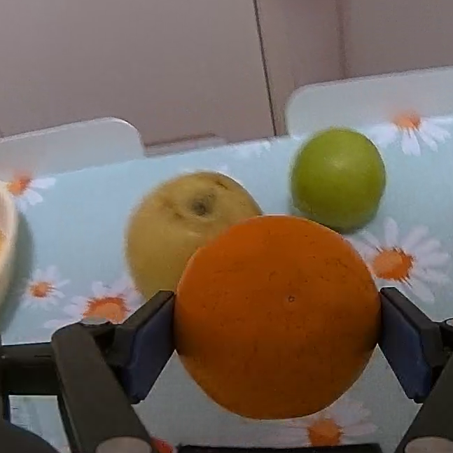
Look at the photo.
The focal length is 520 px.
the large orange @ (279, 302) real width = 5.2 cm.
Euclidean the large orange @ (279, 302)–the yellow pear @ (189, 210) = 11.7 cm.
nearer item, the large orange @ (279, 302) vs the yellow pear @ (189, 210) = The large orange.
